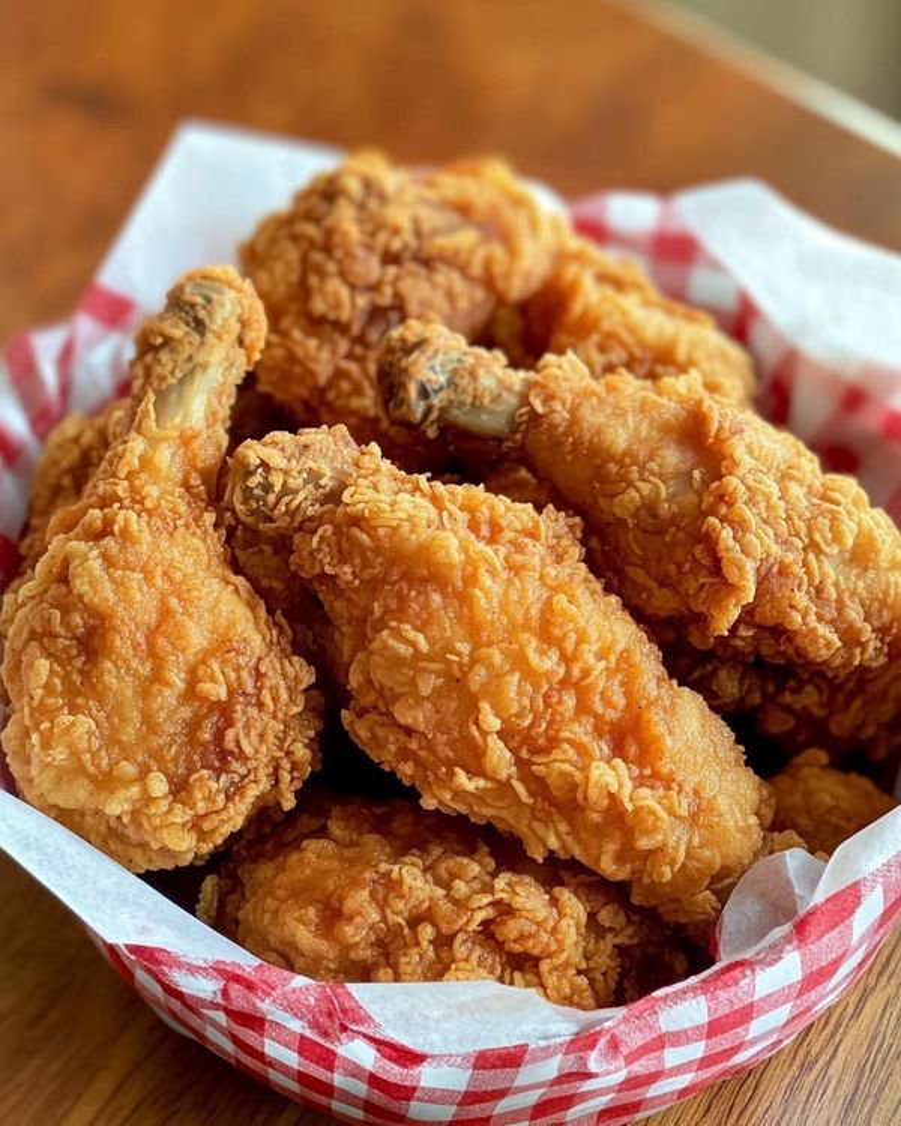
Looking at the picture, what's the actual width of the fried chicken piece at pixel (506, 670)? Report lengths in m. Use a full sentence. A gripper closing on the fried chicken piece at pixel (506, 670) needs an opening of about 0.050 m.
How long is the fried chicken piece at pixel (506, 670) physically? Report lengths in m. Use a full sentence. In the real world, the longest dimension of the fried chicken piece at pixel (506, 670) is about 0.115 m.
